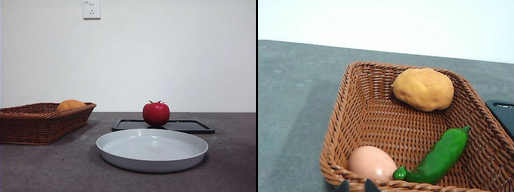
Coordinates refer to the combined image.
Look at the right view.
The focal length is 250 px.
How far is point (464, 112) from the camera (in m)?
0.357
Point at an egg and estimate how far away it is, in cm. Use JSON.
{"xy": [372, 163], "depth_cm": 24.2}
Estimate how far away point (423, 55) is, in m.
0.712
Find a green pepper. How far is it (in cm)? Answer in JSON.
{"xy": [435, 158], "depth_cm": 27.3}
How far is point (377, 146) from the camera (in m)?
0.324
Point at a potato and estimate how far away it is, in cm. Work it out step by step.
Location: (423, 88)
Edges: (398, 75), (451, 101)
Size in pixels = sqrt((451 - 398)**2 + (101 - 75)**2) = 59 px
True size ~ 9.1 cm
Distance from the camera = focal length * true size / size in pixels = 250 * 9.1 / 59 = 38.6 cm
